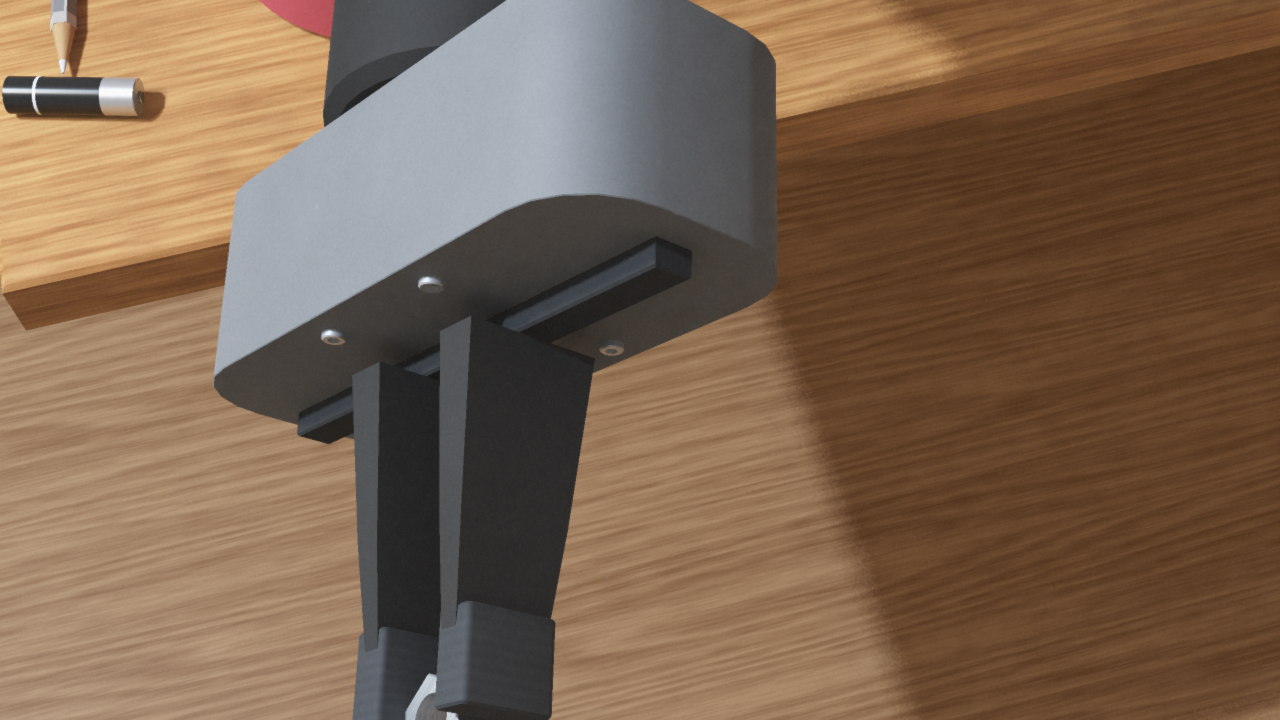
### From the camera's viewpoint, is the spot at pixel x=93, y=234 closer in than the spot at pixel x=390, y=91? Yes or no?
No

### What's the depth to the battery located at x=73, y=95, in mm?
661 millimeters

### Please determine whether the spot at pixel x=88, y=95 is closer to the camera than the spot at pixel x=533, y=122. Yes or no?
No

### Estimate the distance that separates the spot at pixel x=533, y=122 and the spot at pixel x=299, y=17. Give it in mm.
404 millimeters

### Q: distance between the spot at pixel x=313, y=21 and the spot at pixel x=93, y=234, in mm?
117 millimeters

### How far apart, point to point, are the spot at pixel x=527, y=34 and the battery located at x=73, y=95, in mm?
400 millimeters

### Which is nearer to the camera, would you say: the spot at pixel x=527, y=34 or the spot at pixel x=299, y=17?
The spot at pixel x=527, y=34

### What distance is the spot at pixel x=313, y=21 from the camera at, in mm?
678 millimeters

